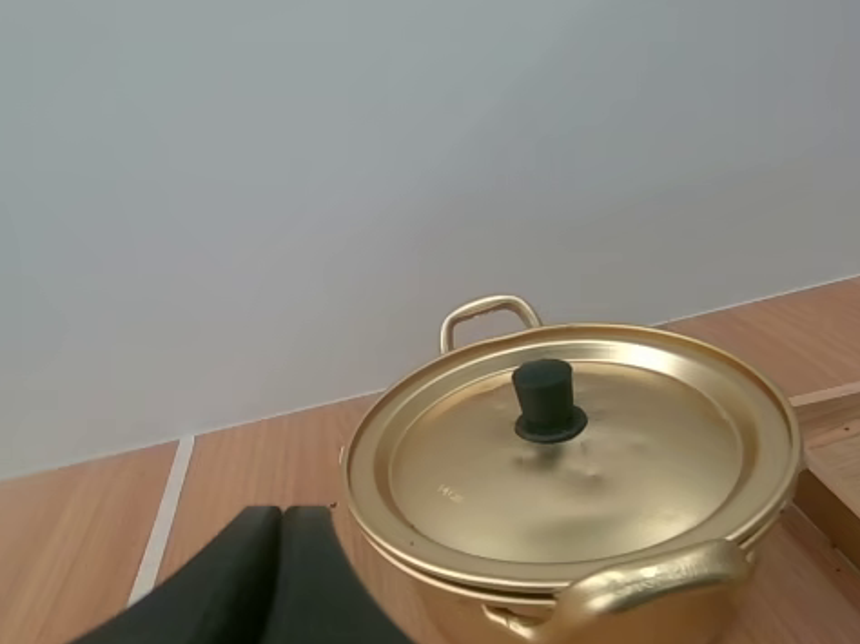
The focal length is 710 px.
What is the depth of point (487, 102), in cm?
40.7
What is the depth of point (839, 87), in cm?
41.3
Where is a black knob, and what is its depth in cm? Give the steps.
Position in the image: (543, 383)
Edge pixels: (546, 359), (552, 440)
Size in pixels = sqrt((552 - 546)**2 + (440 - 359)**2) = 81 px
True size ~ 3.1 cm
Distance = focal length * true size / size in pixels = 710 * 3.1 / 81 = 27.2 cm
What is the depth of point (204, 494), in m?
0.43
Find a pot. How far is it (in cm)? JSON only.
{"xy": [576, 487], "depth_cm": 24.5}
